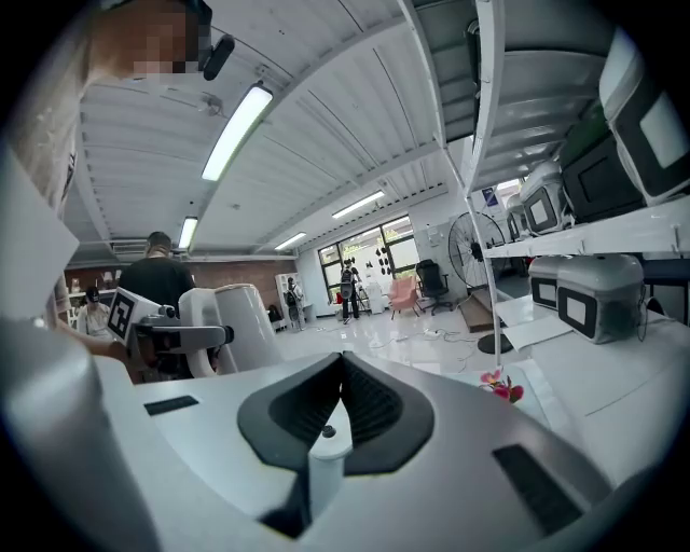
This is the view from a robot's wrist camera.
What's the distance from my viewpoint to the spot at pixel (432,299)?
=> 11.3 ft
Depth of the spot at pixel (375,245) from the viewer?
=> 15.0 ft
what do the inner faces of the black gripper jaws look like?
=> ridged, with a ribbed texture
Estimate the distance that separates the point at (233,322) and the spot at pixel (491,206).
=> 16.0 ft
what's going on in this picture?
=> it's a fisheye view over a gripper in a bright workshop-like room, with several people around, white shelves on the right, and chairs and big windows at the back.
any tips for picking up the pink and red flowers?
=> grip them lightly so the petals don't get crushed.
